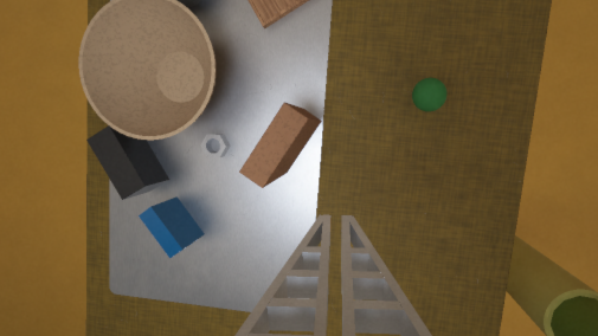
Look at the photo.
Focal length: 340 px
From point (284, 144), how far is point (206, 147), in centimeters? 17.5 centimeters
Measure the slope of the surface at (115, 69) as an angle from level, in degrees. 59°
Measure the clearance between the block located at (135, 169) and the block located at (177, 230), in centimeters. 2.7 centimeters
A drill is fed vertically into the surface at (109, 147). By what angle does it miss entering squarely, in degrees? 0°
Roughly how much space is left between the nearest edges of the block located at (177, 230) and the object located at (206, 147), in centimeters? 8.3 centimeters
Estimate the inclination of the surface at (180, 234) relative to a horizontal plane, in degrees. 89°
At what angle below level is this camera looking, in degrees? 78°
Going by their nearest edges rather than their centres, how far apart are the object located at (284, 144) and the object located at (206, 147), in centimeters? 6.1 centimeters
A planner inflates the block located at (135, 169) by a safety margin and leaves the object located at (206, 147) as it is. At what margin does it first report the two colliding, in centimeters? 7.5 centimeters
